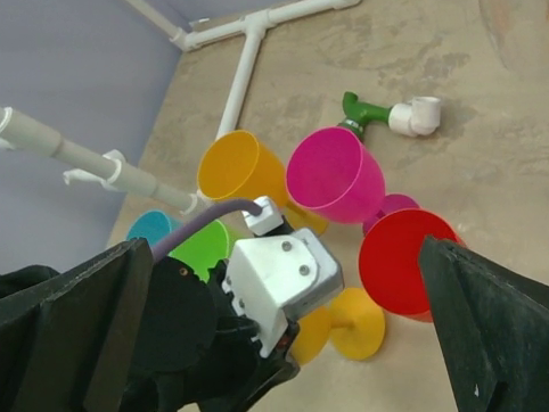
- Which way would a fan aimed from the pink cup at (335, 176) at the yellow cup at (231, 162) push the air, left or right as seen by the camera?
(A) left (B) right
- A
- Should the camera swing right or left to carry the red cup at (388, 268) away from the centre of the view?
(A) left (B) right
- A
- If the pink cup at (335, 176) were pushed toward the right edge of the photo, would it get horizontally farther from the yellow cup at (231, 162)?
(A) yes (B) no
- A
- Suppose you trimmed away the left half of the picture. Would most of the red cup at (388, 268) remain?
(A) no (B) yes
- B
